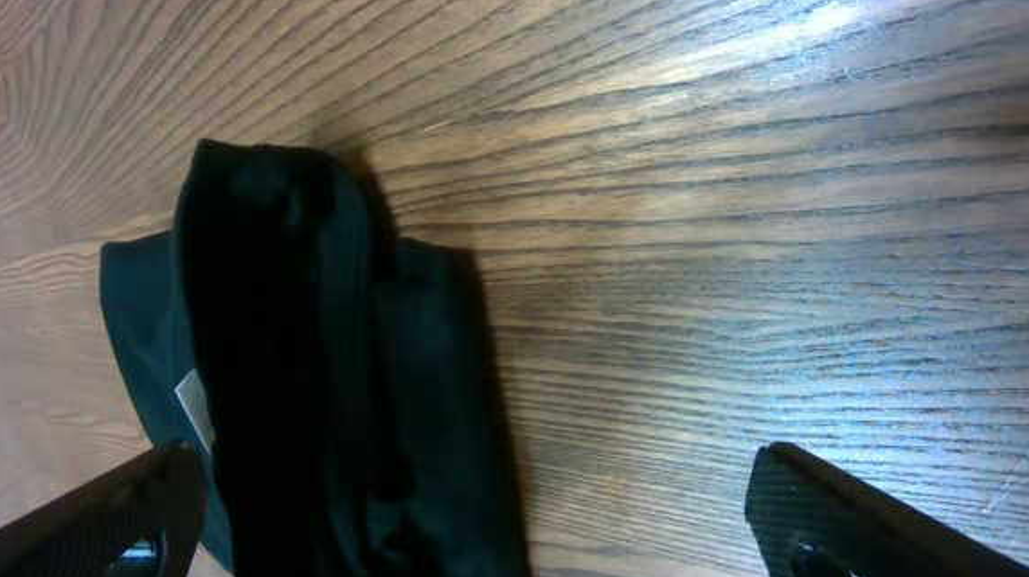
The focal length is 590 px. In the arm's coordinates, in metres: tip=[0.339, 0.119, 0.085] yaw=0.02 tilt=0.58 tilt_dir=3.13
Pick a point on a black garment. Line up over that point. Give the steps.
Black garment: pixel (331, 338)
Where the gripper would land: (661, 269)
Offset right in the image ~ -0.108 m
Offset up in the image ~ -0.045 m
Image right, in the arm's axes = (cos(yaw), sin(yaw)) = (cos(0.02), sin(0.02)) = (1.000, 0.020)
Image up, in the arm's axes = (-sin(yaw), cos(yaw)) = (-0.020, 1.000)
Move = offset right * image right + offset up * image up = -0.108 * (1.000, 0.020) + (-0.045) * (-0.020, 1.000) = (-0.107, -0.047) m
Target = tip + move = (0.339, 0.119) + (-0.107, -0.047) = (0.232, 0.072) m
Length of the move = sqrt((-0.107)**2 + (-0.047)**2) = 0.117 m
Lined up already (within 0.02 m)? 0.117 >= 0.02, so no
